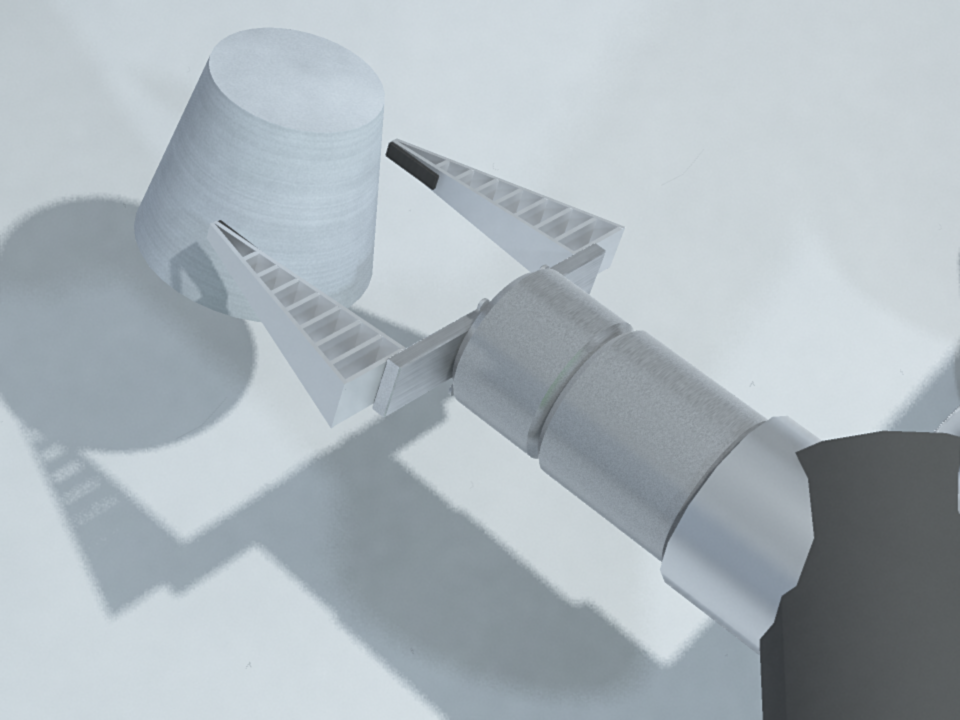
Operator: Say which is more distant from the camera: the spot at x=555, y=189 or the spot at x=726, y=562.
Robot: spot at x=555, y=189
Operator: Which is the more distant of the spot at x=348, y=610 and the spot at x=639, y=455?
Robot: spot at x=348, y=610
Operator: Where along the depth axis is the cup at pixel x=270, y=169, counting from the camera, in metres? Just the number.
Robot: 0.794
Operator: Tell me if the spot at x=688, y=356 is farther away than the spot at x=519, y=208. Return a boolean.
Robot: true
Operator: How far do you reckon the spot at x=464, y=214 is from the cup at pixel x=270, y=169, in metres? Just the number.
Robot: 0.088
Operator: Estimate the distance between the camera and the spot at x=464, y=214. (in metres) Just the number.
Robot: 0.850
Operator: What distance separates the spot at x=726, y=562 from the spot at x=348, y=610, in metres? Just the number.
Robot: 0.250
